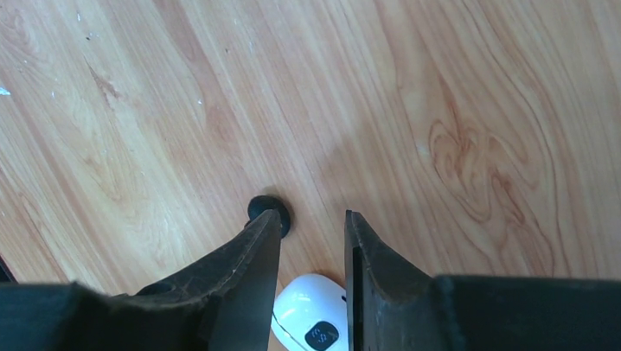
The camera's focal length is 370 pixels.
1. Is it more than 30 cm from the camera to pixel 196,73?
no
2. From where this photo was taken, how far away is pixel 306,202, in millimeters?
181
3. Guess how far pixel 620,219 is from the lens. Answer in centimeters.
13.1
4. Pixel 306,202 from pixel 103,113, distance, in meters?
0.130
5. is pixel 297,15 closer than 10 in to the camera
yes
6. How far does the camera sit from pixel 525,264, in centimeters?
15.0
